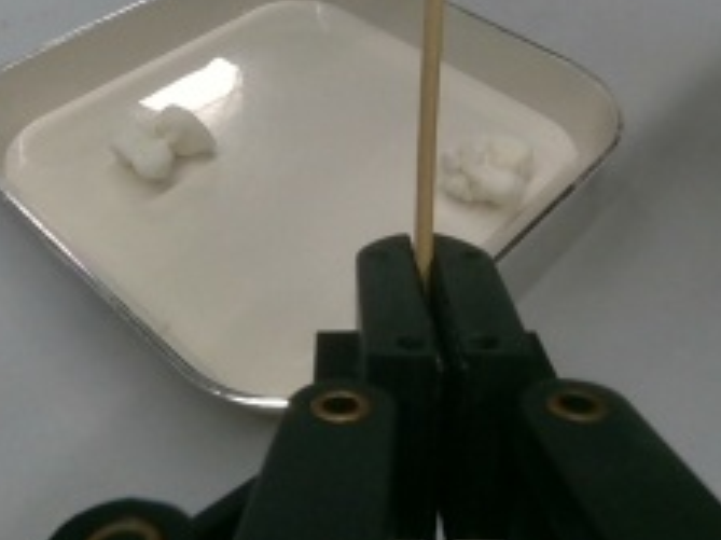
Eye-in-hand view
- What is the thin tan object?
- A wooden stick
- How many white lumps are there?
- There are two white lumps.
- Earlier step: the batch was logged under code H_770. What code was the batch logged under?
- H_770
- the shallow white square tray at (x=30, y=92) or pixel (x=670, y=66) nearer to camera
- The shallow white square tray at (x=30, y=92).
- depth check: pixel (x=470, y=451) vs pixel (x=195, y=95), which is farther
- Pixel (x=195, y=95).
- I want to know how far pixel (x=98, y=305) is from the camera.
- 17.4 centimetres.
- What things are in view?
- Tray, white lumps, wooden stick, black gripper
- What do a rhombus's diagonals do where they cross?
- They bisect each other at right angles.
